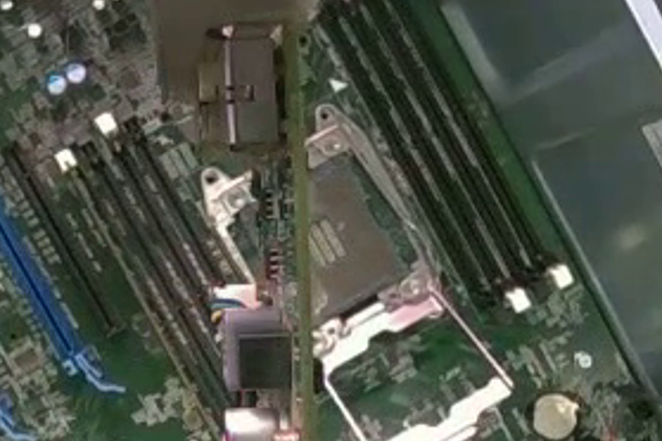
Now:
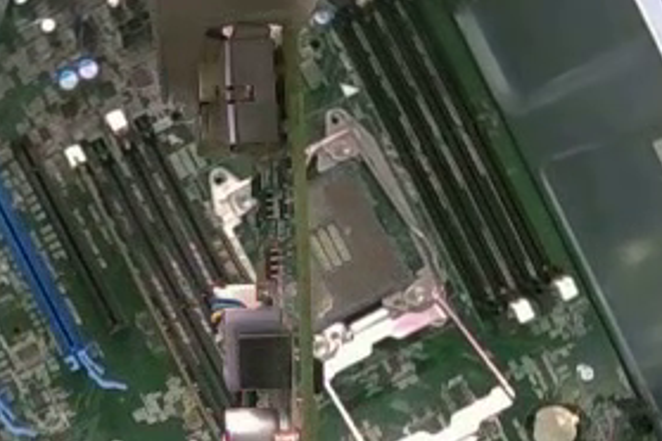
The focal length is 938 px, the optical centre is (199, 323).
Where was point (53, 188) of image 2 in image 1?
[45, 193]
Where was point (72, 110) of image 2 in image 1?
[61, 114]
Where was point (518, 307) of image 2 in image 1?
[514, 296]
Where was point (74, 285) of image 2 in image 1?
[70, 289]
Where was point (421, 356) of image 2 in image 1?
[418, 349]
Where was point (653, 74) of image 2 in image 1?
[639, 59]
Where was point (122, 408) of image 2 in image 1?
[121, 411]
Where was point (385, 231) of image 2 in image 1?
[378, 224]
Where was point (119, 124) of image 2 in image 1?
[109, 127]
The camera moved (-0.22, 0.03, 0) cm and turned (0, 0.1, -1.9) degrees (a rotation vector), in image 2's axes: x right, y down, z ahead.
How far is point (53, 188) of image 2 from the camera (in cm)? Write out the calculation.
Same point in image 1: (45, 193)
Lens distortion: small
With the camera's turn undone = (45, 193) rotated by (0, -0.1, 1.9) degrees = (48, 188)
Shift in x = 48 - 53 = -5 px, too small to triangulate
Depth ≈ 39.5 cm
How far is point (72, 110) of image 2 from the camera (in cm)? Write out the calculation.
Same point in image 1: (61, 114)
Lens distortion: small
With the camera's turn undone = (61, 114) rotated by (0, -0.1, 1.9) degrees = (66, 109)
Shift in x = 66 - 72 = -6 px, too small to triangulate
Depth ≈ 39.5 cm
